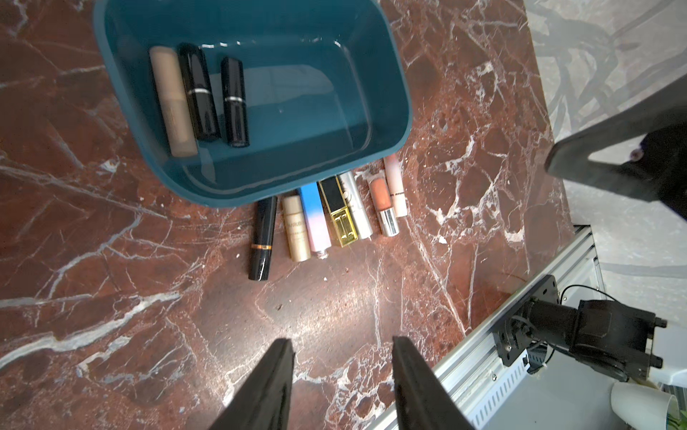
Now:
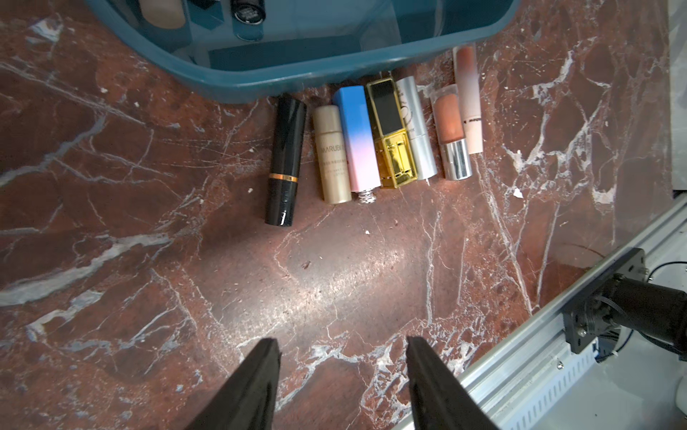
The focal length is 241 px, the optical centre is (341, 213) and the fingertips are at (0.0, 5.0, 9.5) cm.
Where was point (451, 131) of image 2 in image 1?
[382, 202]
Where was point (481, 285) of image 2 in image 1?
[419, 313]
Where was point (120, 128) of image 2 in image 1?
[150, 221]
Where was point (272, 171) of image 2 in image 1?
[253, 242]
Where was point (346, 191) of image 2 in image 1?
[306, 252]
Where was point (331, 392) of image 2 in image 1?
[301, 408]
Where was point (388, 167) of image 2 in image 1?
[336, 233]
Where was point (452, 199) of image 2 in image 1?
[390, 249]
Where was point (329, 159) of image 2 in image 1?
[293, 231]
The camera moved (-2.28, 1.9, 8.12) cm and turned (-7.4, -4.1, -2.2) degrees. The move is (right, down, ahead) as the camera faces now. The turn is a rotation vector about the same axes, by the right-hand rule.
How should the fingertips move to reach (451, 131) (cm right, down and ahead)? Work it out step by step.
Match in image 1: (382, 202)
Lens distortion: small
With the camera's turn undone = (382, 202) rotated by (7.4, 4.1, 2.2) degrees = (402, 172)
Parallax in x = 402 - 451 = -49 px
Pixels from centre = 402 - 341 = 61 px
Depth = (focal length × move right - pixels from centre × move ahead) / parallax = (241 × (-2.28) - 61 × 8.12) / (-49) = (-549.48 - 495.32) / (-49) = -1044.8 / (-49) = 21.3 cm
Right of the camera ≈ 9.6 cm
Down from the camera ≈ -6.8 cm
Offset = (right, down, depth) - fingertips = (9.6, -6.8, 21.3) - (0.0, 5.0, 9.5) = (9.6, -11.8, 11.8) cm
Between the fingers? no
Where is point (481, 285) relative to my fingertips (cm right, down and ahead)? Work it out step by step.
Match in image 1: (419, 313)
Lens distortion: small
With the camera's turn undone = (419, 313) rotated by (7.4, 4.1, 2.2) degrees = (431, 283)
Parallax in x = 431 - 481 = -50 px
Pixels from centre = 431 - 341 = 90 px
Depth = (focal length × move right - pixels from centre × move ahead) / parallax = (241 × (-2.28) - 90 × 8.12) / (-50) = (-549.48 - 730.8) / (-50) = -1280.28 / (-50) = 25.6 cm
Right of the camera ≈ 14.9 cm
Down from the camera ≈ 7.1 cm
Offset = (right, down, depth) - fingertips = (14.9, 7.1, 25.6) - (0.0, 5.0, 9.5) = (14.9, 2.1, 16.1) cm
Between the fingers? no
